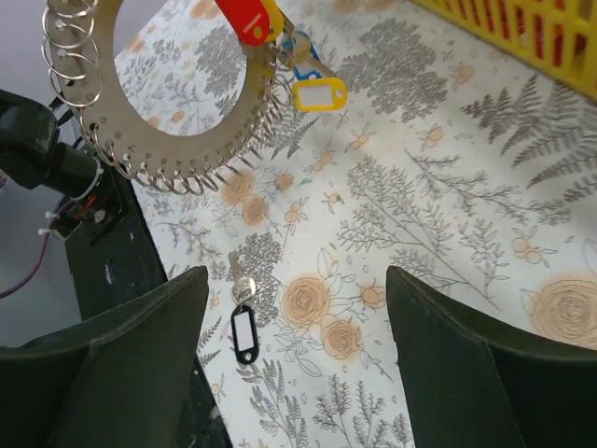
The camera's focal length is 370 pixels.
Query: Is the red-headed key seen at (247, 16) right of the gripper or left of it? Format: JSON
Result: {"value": "left"}
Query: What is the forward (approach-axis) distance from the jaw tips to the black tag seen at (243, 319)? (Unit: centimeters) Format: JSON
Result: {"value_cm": 5.6}
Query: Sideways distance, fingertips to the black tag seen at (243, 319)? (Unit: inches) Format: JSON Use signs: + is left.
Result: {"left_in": 1.8}
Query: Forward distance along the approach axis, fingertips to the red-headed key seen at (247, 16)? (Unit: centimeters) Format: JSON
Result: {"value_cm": 13.2}
